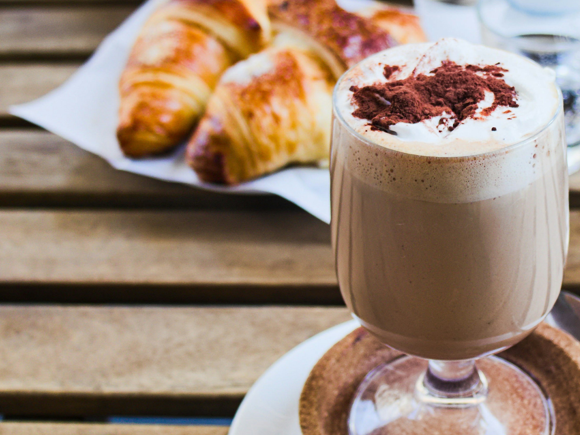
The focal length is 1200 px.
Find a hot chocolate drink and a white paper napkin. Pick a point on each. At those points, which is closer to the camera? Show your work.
Hot chocolate drink: pixel (450, 197), depth: about 36.1 cm
White paper napkin: pixel (101, 107), depth: about 62.2 cm
Compare the depths: 36.1 < 62.2
Closer: hot chocolate drink
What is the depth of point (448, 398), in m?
0.436
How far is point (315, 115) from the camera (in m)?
0.577
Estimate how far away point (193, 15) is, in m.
0.635
